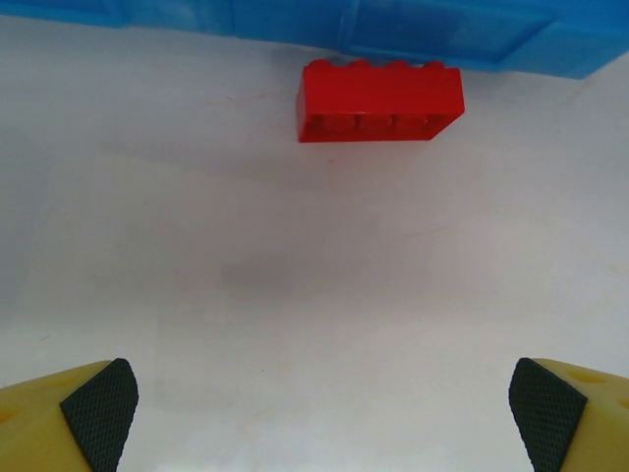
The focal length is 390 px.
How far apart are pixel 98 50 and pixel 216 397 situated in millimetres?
155

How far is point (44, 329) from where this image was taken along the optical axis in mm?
150

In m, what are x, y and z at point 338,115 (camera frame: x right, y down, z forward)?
(0.009, -0.046, 0.147)

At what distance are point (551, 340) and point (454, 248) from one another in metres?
0.065

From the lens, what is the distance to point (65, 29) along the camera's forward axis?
0.163 metres

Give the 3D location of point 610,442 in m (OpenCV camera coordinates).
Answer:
(0.049, 0.034, 0.064)

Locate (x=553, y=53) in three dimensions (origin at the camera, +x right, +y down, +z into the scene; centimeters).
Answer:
(9.4, -7.1, 15.0)

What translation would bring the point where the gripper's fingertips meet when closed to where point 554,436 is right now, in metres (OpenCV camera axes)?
(0.047, 0.006, -0.016)

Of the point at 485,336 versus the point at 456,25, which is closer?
the point at 456,25

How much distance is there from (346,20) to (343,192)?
6.9 centimetres

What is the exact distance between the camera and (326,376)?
16.4 cm

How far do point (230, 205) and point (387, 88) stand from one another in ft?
0.260

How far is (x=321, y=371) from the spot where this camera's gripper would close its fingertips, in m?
0.074

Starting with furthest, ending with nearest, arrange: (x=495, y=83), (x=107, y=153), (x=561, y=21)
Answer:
(x=495, y=83), (x=107, y=153), (x=561, y=21)

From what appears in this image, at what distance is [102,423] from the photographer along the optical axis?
8.2 cm

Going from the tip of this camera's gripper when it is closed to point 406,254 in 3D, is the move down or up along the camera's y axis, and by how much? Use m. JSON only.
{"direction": "up", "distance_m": 0.026}

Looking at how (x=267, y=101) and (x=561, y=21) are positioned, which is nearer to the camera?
(x=561, y=21)

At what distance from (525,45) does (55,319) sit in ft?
0.688

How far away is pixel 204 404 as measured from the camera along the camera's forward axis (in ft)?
0.510

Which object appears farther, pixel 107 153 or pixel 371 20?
pixel 107 153

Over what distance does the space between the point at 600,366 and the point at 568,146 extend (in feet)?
0.358

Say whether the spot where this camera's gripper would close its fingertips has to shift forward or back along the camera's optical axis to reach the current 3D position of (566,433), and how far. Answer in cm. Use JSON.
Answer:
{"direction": "back", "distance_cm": 1.9}

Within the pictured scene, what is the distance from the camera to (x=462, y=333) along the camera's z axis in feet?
0.574

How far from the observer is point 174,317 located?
0.516ft

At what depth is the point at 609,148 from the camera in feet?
0.650

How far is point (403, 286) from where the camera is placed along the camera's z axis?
0.173 m

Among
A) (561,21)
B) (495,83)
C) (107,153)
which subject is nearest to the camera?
(561,21)
